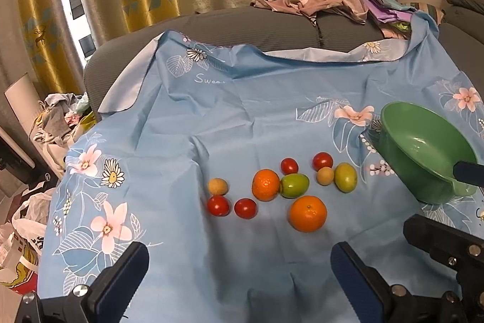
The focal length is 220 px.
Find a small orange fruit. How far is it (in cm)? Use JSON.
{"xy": [308, 211], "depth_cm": 24.3}
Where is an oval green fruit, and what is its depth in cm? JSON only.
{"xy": [294, 185], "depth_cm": 28.7}
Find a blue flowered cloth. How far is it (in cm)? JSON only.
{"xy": [238, 317], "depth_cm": 18.2}
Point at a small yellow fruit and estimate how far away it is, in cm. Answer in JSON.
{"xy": [217, 185], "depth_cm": 30.6}
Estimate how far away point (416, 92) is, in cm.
50.6
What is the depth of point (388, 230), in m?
0.215
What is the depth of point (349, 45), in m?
0.559
